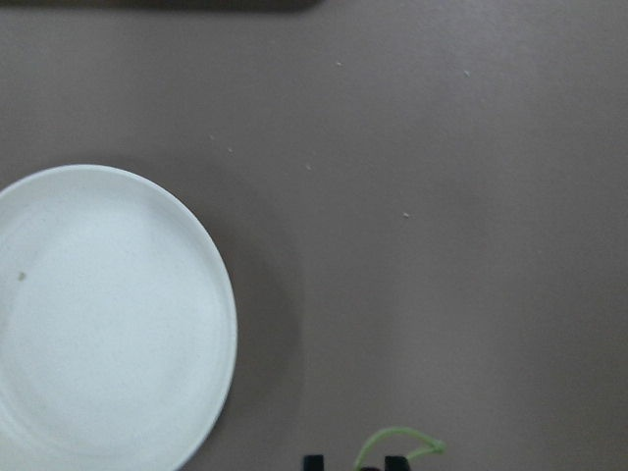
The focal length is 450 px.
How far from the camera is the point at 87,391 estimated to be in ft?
0.958

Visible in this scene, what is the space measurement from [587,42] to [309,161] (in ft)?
0.591

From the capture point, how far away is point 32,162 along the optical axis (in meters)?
0.311

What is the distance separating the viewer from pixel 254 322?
0.285m

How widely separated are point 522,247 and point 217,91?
0.703ft

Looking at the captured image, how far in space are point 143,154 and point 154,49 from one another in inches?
2.81

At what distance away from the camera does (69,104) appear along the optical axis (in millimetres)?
310

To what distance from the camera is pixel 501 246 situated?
0.270 meters

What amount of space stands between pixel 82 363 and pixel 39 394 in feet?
0.118

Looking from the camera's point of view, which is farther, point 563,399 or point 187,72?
point 187,72

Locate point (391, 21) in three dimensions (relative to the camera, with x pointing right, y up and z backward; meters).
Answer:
(0.048, 0.134, -0.285)

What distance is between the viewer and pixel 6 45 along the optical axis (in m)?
0.319

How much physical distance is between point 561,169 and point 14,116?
36.1 cm

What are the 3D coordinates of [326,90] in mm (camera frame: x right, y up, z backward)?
(7, 91, -288)

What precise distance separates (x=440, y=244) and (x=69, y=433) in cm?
26.3

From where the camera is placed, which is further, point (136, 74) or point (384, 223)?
point (136, 74)

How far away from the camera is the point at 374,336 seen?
276 mm

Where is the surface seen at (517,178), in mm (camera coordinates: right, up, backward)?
(121, 33, -270)

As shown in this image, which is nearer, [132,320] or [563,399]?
[563,399]

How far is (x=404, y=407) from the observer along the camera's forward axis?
0.271 meters

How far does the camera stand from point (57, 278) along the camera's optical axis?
299mm
